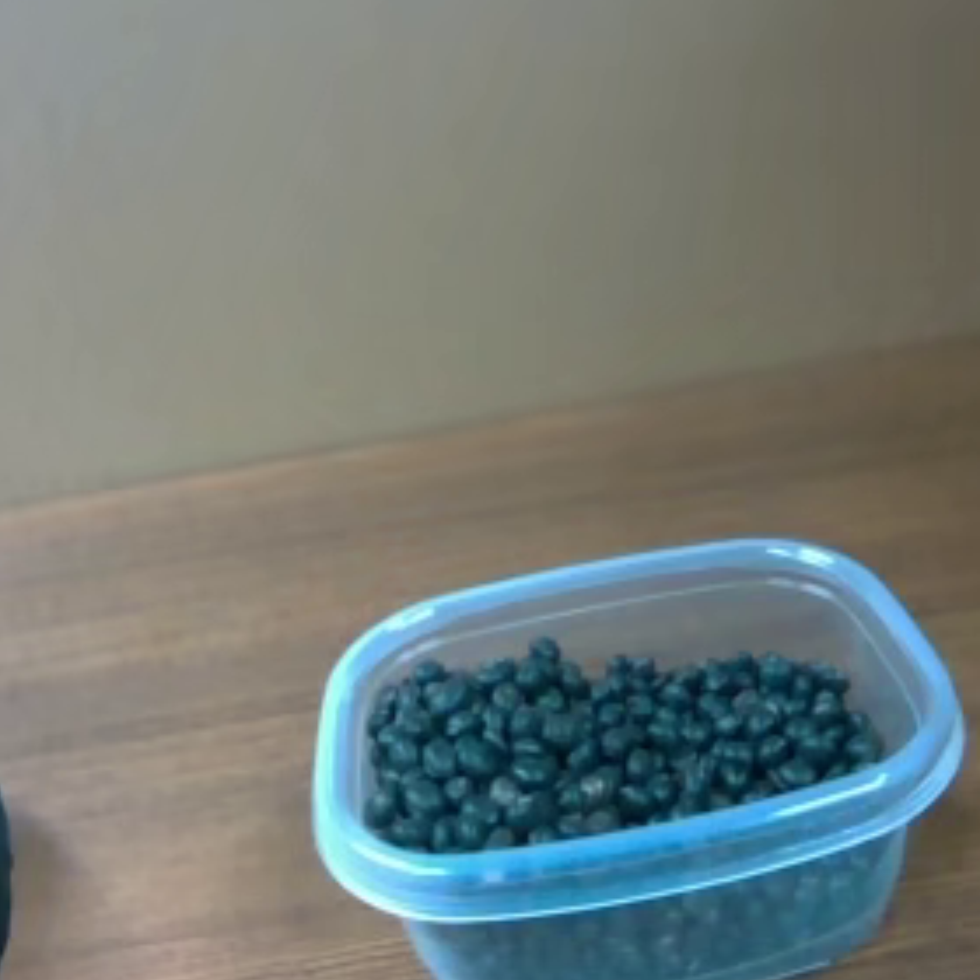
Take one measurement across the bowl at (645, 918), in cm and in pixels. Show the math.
Real span ~ 15.3 cm
Edge pixels: (322, 853), (957, 709)
Apparent span = sqrt((957 - 322)**2 + (853 - 709)**2) = 651 px
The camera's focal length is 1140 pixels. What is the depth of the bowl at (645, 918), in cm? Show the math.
Distance from the camera = focal length * real span / apparent span = 1140 * 15.3 / 651 = 26.8 cm
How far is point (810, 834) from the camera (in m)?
0.25
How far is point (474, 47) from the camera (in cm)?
55.3
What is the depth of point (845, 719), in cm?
31.8
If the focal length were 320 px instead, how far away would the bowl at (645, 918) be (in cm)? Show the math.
Distance from the camera = focal length * real span / apparent span = 320 * 15.3 / 651 = 7.5 cm
